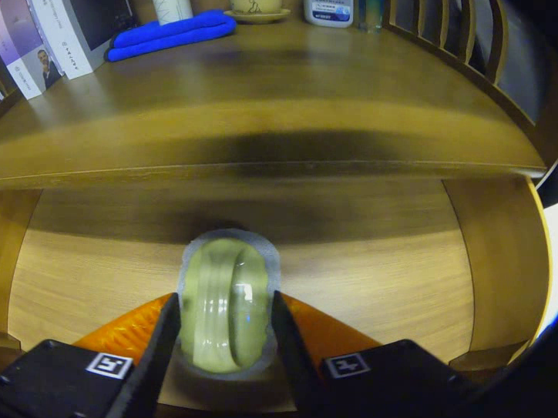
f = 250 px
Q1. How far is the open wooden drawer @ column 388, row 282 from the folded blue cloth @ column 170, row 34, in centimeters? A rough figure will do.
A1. about 32 cm

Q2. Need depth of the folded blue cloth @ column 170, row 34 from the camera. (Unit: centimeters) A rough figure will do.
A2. about 17 cm

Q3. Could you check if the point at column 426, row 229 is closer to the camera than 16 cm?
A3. nope

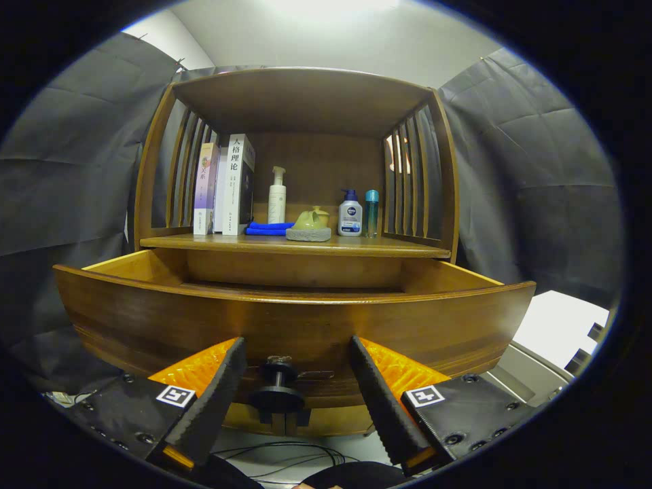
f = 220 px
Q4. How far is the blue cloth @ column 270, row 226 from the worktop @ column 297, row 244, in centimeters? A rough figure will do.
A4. about 19 cm

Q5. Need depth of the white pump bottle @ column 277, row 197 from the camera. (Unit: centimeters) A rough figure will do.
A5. about 53 cm

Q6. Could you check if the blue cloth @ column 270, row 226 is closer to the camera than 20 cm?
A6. nope

